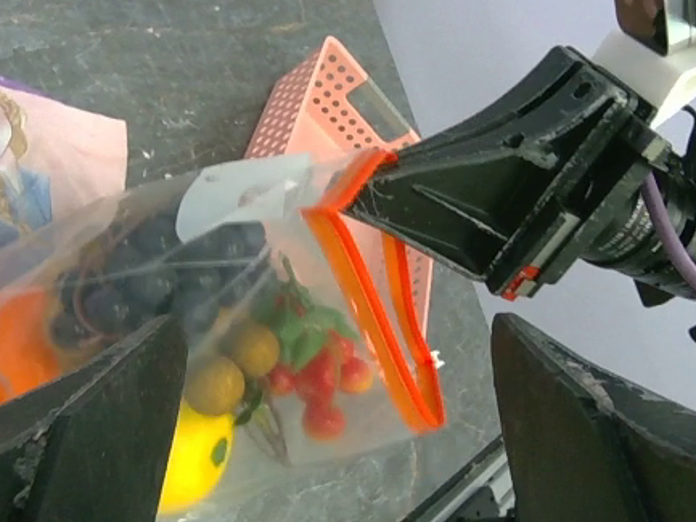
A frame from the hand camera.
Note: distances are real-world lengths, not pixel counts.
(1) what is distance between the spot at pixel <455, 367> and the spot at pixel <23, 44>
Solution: 582 millimetres
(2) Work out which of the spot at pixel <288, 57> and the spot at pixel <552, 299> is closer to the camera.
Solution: The spot at pixel <288, 57>
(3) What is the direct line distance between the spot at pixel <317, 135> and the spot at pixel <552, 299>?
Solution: 416 millimetres
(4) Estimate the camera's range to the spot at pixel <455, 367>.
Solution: 788 millimetres
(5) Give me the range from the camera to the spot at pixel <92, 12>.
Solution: 498 millimetres
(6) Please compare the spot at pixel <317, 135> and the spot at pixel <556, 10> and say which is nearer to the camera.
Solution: The spot at pixel <317, 135>
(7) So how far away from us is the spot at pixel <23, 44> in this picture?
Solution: 438 millimetres
